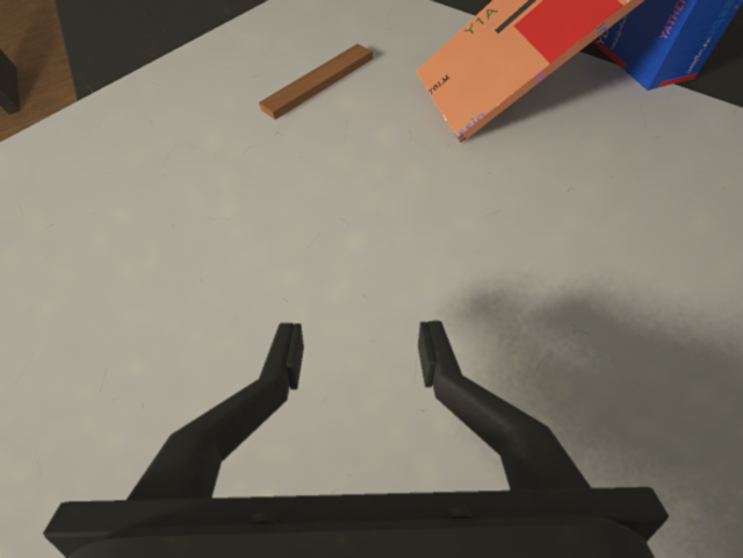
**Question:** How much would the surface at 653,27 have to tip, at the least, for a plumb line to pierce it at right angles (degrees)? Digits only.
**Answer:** 90

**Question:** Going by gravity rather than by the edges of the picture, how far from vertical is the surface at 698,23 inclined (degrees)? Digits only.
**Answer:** 0

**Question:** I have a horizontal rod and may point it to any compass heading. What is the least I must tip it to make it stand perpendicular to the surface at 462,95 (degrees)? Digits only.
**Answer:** 56

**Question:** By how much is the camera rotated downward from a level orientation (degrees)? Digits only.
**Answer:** 58

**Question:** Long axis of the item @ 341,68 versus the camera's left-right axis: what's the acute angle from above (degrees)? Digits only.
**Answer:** 44

